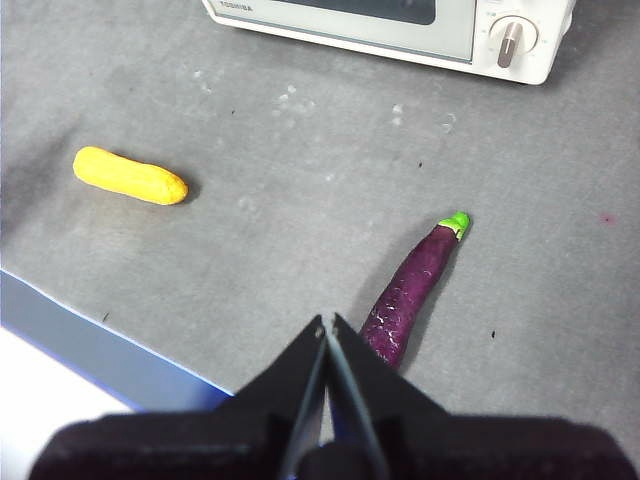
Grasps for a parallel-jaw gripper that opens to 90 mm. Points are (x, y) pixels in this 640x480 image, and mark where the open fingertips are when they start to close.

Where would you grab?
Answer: [[126, 206], [149, 162]]

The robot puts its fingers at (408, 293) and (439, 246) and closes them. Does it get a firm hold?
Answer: No

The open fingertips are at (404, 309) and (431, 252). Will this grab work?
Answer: No

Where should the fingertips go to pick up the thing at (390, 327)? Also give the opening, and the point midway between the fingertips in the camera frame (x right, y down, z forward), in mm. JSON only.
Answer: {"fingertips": [[388, 267], [448, 294]], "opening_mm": 53, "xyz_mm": [74, 34, 370]}

